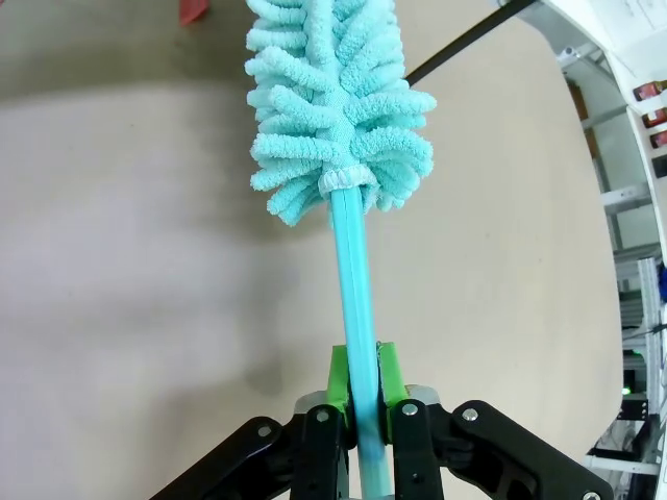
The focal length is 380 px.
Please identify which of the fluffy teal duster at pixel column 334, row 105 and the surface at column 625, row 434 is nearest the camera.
The fluffy teal duster at pixel column 334, row 105.
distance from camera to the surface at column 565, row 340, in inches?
14.0 in.
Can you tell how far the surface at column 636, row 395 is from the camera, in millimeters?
1214 mm.
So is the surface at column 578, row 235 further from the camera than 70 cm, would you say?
No.
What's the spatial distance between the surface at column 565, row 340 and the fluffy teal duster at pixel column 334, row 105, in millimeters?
377 mm.
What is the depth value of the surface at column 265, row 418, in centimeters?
10.2 cm.
